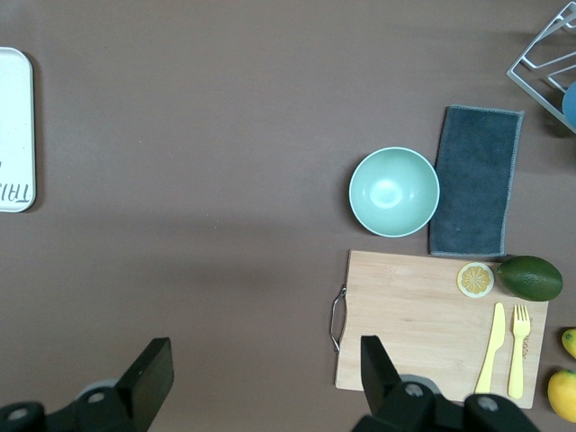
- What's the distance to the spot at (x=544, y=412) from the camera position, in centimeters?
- It's 58.1 cm away.
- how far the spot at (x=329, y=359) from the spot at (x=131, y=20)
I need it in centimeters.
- 64.6 cm
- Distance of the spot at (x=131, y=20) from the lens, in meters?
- That's 0.555 m.
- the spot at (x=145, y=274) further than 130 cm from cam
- Nope
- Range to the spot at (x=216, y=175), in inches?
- Estimated at 22.5 in.
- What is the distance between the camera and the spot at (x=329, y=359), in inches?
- 23.2 in, roughly.
